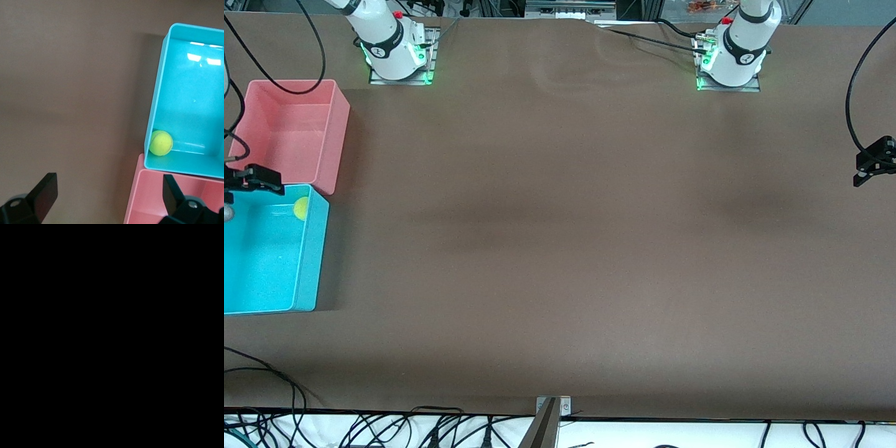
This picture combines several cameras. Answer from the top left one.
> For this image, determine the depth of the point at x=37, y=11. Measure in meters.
0.444 meters
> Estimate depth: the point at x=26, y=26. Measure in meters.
0.454 meters
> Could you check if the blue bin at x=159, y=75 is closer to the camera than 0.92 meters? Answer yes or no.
yes
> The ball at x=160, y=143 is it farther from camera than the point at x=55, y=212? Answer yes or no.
no
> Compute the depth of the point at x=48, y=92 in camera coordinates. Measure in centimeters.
49.2 centimeters
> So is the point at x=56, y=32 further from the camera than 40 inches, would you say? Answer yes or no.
no
